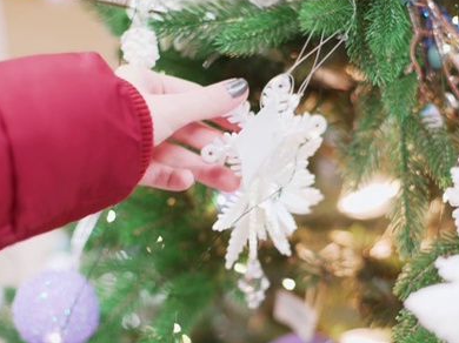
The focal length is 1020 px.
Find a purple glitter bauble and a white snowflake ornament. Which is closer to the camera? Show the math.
Purple glitter bauble: pixel (55, 311), depth ≈ 83.5 cm
White snowflake ornament: pixel (267, 170), depth ≈ 66.4 cm
Compare the depths: 66.4 < 83.5
Closer to the camera: white snowflake ornament
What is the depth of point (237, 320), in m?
1.011
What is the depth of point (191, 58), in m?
0.797
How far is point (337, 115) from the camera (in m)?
0.850
